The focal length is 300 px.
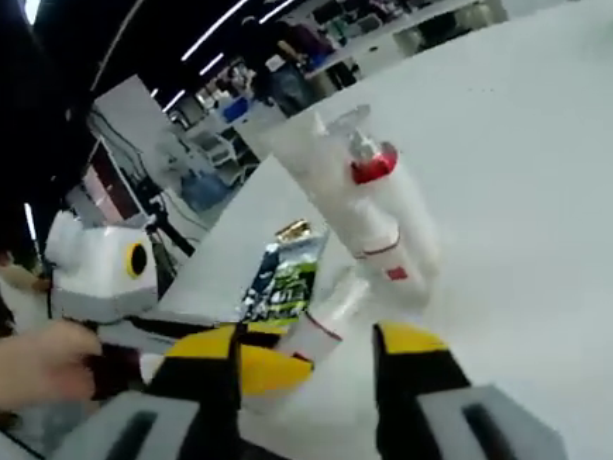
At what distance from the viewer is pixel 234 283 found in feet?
1.588

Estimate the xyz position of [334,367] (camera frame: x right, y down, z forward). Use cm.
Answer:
(2.6, 13.1, 25.7)

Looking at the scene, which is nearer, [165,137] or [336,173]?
[336,173]

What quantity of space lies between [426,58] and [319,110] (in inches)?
17.82

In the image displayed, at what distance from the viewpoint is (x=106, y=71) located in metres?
3.216

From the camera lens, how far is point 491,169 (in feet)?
1.010

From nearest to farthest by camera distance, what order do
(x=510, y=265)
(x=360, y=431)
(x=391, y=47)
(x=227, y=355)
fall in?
(x=227, y=355), (x=360, y=431), (x=510, y=265), (x=391, y=47)

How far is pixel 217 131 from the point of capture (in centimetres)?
325.4

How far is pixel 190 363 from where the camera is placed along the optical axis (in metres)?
0.081

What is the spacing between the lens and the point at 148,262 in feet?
0.651

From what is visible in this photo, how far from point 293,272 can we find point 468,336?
25.2 centimetres

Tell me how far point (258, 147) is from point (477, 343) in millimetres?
3174

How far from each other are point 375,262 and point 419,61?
0.906 m

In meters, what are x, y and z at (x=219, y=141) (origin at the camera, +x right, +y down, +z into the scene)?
(-1.058, -1.053, 3.338)

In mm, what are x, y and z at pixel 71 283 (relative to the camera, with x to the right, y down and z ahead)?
(-153, 40, 146)

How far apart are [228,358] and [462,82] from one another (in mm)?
673

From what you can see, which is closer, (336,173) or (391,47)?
(336,173)

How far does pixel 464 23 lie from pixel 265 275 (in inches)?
125.04

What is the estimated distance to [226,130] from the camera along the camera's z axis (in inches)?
127.16

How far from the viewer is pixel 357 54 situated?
206.1cm

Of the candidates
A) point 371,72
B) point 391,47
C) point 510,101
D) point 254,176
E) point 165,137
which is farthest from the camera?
point 165,137

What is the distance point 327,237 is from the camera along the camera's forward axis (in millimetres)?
423
